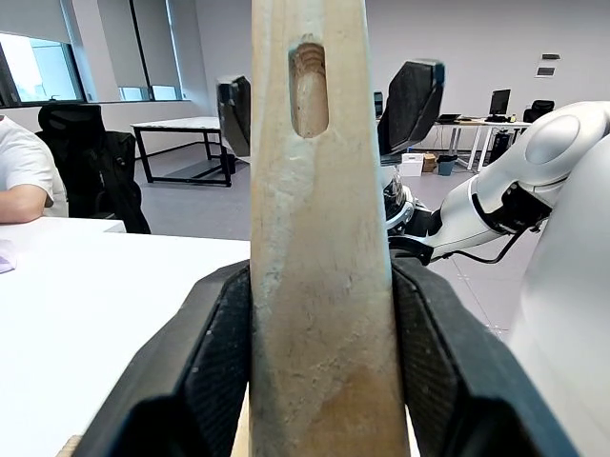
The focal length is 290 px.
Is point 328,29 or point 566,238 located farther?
point 566,238

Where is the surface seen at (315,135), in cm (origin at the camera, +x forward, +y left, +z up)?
(8.6, -0.1, 3.3)

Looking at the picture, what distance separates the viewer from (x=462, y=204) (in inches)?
13.97

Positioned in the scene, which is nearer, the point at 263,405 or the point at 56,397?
the point at 263,405

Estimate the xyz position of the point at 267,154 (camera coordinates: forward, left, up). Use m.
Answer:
(0.081, 0.013, 0.026)

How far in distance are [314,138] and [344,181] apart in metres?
0.01

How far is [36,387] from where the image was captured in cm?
35.0

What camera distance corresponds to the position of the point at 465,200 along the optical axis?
0.35 meters

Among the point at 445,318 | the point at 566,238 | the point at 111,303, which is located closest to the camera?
the point at 445,318

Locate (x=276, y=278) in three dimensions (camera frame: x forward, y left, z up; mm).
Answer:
(75, 9, -8)

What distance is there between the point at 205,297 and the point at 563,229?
0.32 meters

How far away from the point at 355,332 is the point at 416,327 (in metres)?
0.01

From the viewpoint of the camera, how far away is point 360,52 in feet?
0.27

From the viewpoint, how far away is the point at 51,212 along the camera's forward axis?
873 millimetres

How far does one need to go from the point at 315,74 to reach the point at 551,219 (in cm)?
30.0

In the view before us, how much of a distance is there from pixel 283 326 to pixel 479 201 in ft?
1.13

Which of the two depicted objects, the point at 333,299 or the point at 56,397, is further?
the point at 56,397

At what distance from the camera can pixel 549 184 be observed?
286 millimetres

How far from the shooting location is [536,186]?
0.29 meters

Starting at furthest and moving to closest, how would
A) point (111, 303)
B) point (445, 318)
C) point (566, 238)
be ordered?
point (111, 303), point (566, 238), point (445, 318)

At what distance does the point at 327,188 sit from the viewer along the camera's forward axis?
0.257 feet

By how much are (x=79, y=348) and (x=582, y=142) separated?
0.64m

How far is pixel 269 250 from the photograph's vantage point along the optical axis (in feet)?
0.25
